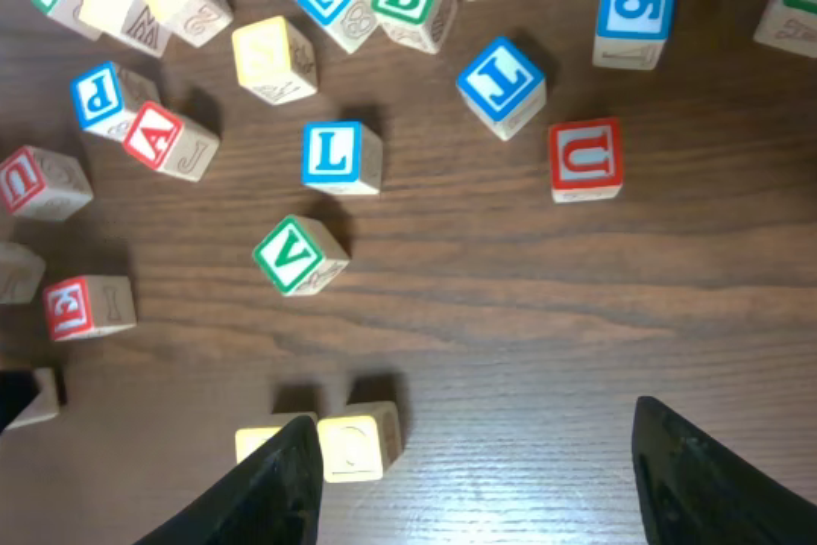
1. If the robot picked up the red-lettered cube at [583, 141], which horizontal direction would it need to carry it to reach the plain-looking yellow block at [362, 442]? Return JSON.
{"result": "left"}
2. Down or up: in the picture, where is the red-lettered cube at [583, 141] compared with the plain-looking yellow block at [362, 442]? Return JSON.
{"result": "up"}
